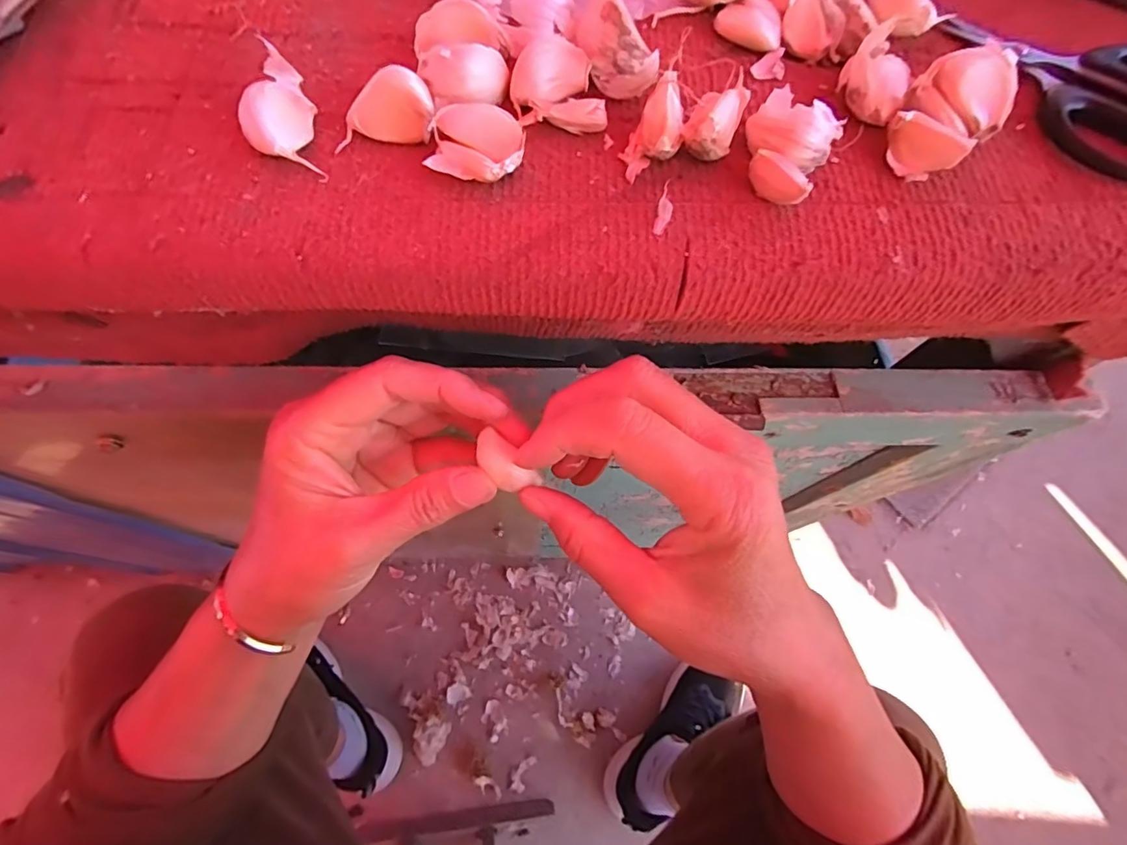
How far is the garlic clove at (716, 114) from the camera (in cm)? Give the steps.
Opposite edges: (740, 67), (703, 161)
Real size ~ 3.7 cm
Apparent size = sqrt((740 - 703)**2 + (161 - 67)**2) = 101 px
Focal length ~ 510 px
Distance = focal length * real size / apparent size = 510 * 3.7 / 101 = 18.7 cm
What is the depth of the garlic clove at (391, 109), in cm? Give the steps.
Opposite edges: (347, 112), (434, 112)
Real size ~ 3.1 cm
Apparent size = 434 - 347 = 87 px
Distance = focal length * real size / apparent size = 510 * 3.1 / 87 = 18.2 cm
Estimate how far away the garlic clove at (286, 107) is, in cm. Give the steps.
Opposite edges: (257, 33), (324, 180)
Real size ~ 5.6 cm
Apparent size = sqrt((324 - 257)**2 + (180 - 33)**2) = 162 px
Distance = focal length * real size / apparent size = 510 * 5.6 / 162 = 17.6 cm
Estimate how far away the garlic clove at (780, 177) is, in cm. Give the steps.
Opposite edges: (748, 165), (809, 195)
Real size ~ 2.4 cm
Apparent size = sqrt((809 - 748)**2 + (195 - 165)**2) = 68 px
Distance = focal length * real size / apparent size = 510 * 2.4 / 68 = 18.0 cm
